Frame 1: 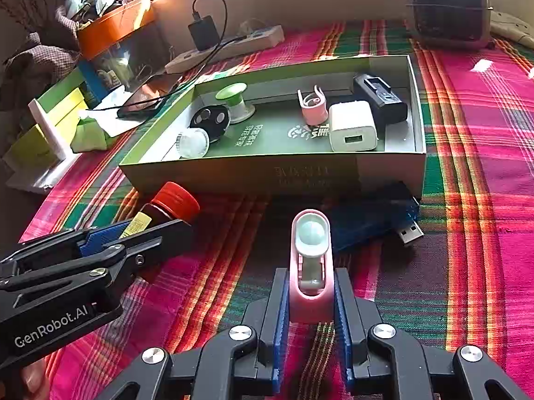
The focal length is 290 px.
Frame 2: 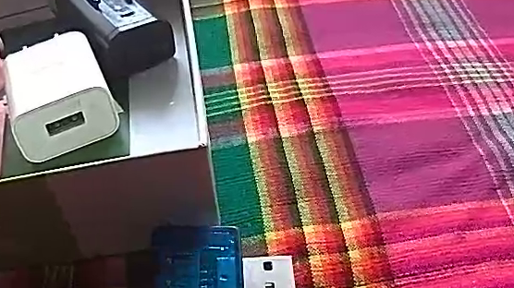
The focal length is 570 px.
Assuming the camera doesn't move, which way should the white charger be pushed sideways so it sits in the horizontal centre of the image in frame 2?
right
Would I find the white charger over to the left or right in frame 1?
right
